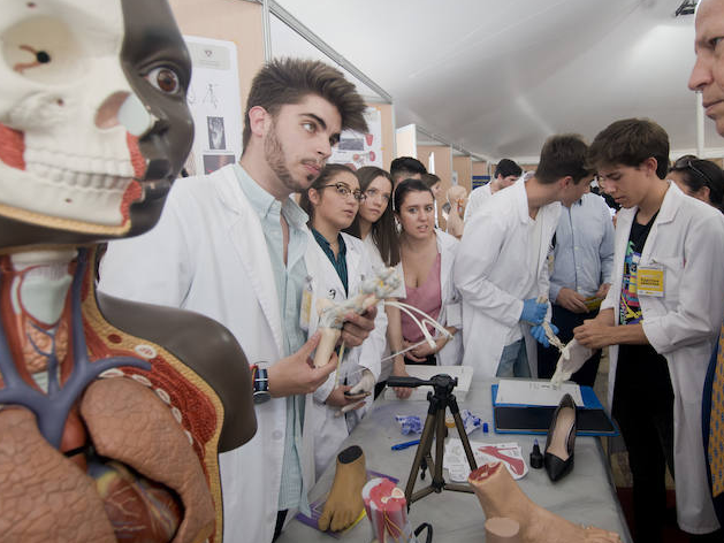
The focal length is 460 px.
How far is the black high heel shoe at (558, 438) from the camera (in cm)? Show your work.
Opposite edges: (565, 394), (556, 482)
Physical span parallel to the image plane ≈ 25.8 cm
Span in the image = √((565 − 556)² + (482 − 394)²) = 88 px
Distance from the camera = focal length × physical span ÷ span in the image = 460 × 25.8 ÷ 88 = 134.9 cm
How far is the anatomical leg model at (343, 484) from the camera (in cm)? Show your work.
Opposite edges: (360, 446), (333, 534)
Physical span parallel to the image plane ≈ 20.9 cm
Span in the image = √((360 − 333)² + (534 − 446)²) = 92 px
Distance from the camera = focal length × physical span ÷ span in the image = 460 × 20.9 ÷ 92 = 104.5 cm
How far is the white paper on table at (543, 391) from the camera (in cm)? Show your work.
Opposite edges: (495, 391), (581, 395)
Physical span parallel to the image plane ≈ 33.1 cm
Span in the image = √((581 − 495)² + (395 − 391)²) = 86 px
Distance from the camera = focal length × physical span ÷ span in the image = 460 × 33.1 ÷ 86 = 177.0 cm
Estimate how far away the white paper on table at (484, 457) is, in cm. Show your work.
Opposite edges: (443, 466), (528, 466)
Physical span parallel to the image plane ≈ 25.0 cm
Span in the image = 528 − 443 = 85 px
Distance from the camera = focal length × physical span ÷ span in the image = 460 × 25.0 ÷ 85 = 135.3 cm
